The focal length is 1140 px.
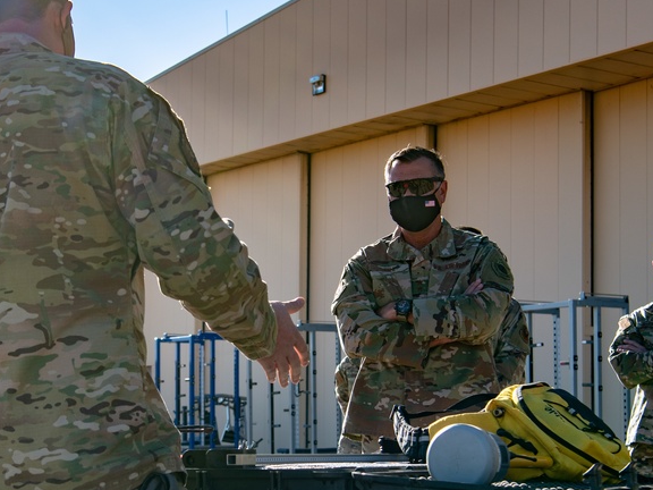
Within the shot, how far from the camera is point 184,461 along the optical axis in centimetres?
262

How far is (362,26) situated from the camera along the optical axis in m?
18.9

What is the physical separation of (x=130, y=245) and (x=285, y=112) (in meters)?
18.5

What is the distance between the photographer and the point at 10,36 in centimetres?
230

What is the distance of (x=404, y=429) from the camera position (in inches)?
133

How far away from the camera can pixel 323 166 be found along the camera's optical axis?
2086cm

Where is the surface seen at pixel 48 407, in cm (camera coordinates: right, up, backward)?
(-51, -30, -203)

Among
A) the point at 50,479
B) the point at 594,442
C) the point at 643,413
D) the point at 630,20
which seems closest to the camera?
the point at 50,479

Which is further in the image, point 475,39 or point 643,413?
point 475,39

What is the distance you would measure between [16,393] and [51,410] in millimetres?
74

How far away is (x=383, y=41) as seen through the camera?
18.3 metres

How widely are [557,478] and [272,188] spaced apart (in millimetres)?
19613

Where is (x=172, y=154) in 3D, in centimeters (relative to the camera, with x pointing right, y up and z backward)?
(-29, 17, -217)

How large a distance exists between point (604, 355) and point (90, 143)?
13.4m

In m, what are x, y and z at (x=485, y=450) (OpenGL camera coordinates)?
(0.32, -0.41, -2.29)

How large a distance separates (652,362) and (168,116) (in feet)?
14.2

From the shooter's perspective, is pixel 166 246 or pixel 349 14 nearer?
pixel 166 246

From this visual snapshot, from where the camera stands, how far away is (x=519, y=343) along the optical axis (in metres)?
5.73

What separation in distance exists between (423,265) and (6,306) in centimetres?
239

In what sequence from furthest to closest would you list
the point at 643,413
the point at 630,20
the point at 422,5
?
the point at 422,5
the point at 630,20
the point at 643,413

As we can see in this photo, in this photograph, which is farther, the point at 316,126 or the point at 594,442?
the point at 316,126

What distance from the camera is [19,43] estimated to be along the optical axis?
2283mm

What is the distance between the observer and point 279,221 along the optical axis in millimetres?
21730
